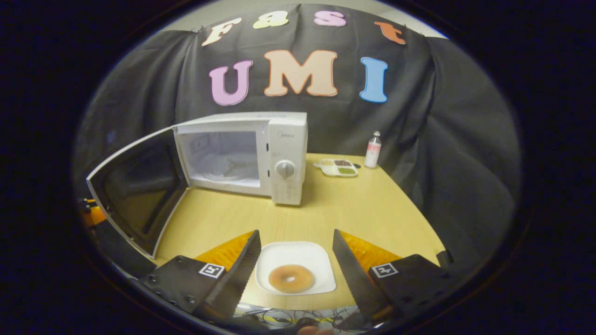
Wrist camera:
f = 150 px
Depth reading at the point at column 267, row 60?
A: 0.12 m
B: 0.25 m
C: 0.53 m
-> C
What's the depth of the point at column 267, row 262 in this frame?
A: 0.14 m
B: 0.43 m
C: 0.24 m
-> C
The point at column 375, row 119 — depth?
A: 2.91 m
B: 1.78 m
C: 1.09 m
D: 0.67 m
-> D
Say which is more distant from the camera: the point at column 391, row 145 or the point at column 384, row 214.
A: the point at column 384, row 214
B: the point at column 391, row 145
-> B
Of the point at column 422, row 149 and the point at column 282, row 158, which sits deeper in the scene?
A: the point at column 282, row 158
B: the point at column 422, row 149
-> B
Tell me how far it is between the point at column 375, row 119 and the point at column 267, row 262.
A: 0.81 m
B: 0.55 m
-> A
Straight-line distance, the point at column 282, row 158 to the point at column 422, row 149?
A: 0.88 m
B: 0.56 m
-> A
